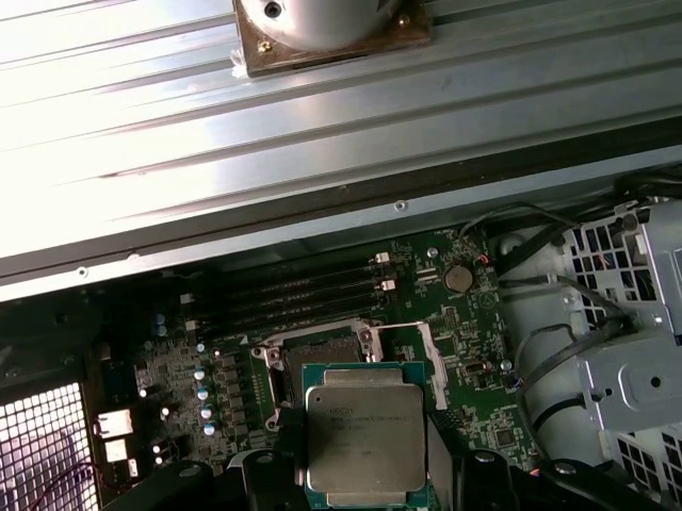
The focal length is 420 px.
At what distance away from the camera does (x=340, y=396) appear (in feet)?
0.498

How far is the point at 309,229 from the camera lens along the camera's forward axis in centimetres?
17.8

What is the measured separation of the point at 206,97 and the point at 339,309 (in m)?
0.202

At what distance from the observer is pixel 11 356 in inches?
8.21

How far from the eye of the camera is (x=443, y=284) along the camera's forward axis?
322 mm

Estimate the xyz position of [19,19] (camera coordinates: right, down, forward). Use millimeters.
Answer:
(-268, -202, 348)

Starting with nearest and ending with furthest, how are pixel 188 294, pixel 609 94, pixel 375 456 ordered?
pixel 375 456 → pixel 188 294 → pixel 609 94

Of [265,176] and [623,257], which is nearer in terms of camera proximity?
[623,257]

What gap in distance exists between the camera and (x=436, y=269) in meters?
0.324

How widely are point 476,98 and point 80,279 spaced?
11.91 inches

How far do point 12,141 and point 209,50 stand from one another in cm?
17.8

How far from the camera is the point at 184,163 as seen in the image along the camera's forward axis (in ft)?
1.103

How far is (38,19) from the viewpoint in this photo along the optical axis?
13.71 inches

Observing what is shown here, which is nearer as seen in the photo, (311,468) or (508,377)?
(311,468)

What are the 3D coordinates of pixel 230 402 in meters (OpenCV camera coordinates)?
(-0.082, 0.105, 0.311)

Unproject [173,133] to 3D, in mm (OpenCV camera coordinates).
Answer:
(-136, -103, 339)

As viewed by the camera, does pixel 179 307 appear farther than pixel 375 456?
Yes

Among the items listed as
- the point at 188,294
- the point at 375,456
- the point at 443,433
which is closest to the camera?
the point at 443,433

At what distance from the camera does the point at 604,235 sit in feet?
0.925

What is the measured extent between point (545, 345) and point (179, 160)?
0.325 meters

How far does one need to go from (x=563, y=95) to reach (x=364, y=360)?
0.261 meters

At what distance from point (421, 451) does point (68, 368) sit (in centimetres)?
23.7

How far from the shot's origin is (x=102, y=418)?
0.289m
